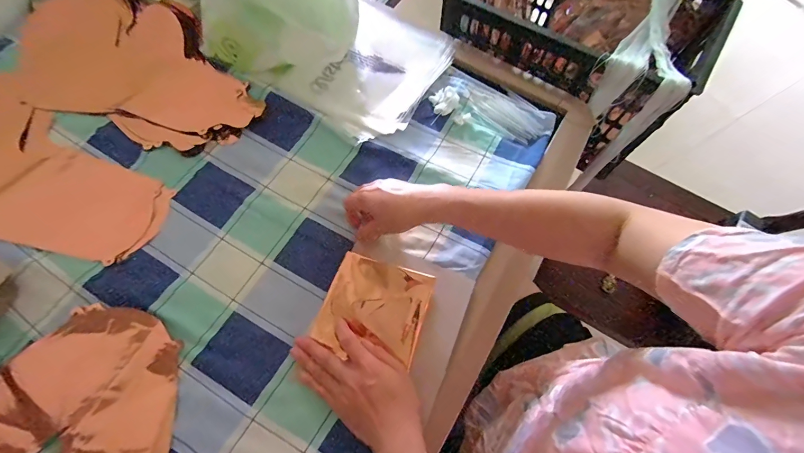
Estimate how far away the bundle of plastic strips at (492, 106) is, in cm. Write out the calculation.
Edge pixels: (432, 87), (550, 134)
True span ≈ 19.9 cm
Span in the image = sqrt((550 - 432)^2 + (134 - 87)^2) = 127 px
Focal length ≈ 340 px
Distance from the camera = focal length * true span / span in the image = 340 * 19.9 / 127 = 53.3 cm
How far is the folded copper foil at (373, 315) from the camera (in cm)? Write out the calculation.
Edge pixels: (324, 298), (421, 328)
True span ≈ 12.5 cm
Span in the image = sqrt((421 - 324)^2 + (328 - 298)^2) = 102 px
Distance from the camera = focal length * true span / span in the image = 340 * 12.5 / 102 = 41.7 cm
